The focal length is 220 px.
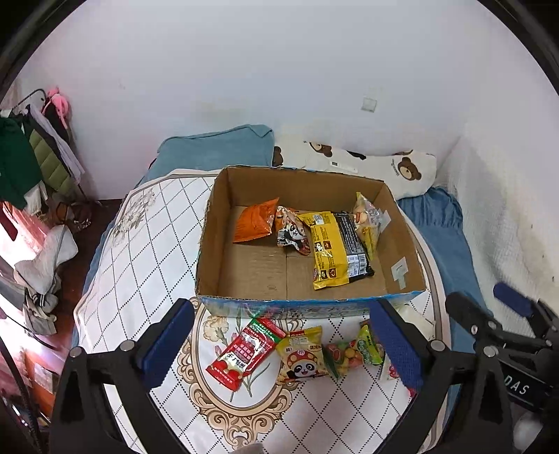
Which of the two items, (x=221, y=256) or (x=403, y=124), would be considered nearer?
(x=221, y=256)

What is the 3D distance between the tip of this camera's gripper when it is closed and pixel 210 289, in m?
0.20

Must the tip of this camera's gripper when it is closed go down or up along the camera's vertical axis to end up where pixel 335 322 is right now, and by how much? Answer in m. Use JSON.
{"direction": "down", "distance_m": 0.112}

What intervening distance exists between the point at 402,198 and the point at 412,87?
65.9cm

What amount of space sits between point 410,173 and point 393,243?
0.91 metres

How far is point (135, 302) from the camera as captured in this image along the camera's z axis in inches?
12.24

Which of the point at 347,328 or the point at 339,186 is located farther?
the point at 339,186

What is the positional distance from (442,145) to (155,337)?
1614mm

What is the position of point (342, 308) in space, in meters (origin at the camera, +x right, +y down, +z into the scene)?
(0.088, 0.101, 0.283)

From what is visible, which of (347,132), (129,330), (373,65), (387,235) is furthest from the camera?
(347,132)

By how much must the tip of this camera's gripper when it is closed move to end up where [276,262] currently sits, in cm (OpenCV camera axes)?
(-0.7, 1.1, 25.7)

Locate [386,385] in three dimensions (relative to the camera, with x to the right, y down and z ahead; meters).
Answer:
(0.186, 0.260, 0.277)

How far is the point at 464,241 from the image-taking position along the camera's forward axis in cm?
89.4

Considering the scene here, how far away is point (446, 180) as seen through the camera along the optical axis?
3.574 feet

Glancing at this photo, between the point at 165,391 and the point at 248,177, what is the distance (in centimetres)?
41.2

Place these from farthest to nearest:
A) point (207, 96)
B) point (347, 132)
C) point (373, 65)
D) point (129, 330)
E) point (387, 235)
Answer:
point (347, 132) > point (207, 96) > point (373, 65) > point (387, 235) > point (129, 330)

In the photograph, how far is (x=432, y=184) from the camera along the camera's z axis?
1068 mm

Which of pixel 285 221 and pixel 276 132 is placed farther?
pixel 276 132

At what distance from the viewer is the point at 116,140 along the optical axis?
3.491 ft

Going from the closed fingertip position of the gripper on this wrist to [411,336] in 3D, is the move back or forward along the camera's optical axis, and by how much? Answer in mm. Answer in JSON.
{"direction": "back", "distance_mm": 61}

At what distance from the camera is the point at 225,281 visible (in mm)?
355

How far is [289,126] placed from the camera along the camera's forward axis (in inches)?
43.09

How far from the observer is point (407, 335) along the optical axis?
7.0 cm

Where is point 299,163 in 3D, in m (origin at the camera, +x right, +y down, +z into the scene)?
(0.098, -0.379, 1.070)

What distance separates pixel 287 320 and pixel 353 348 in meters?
0.12

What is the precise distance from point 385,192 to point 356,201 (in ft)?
0.21

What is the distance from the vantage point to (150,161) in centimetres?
124.9
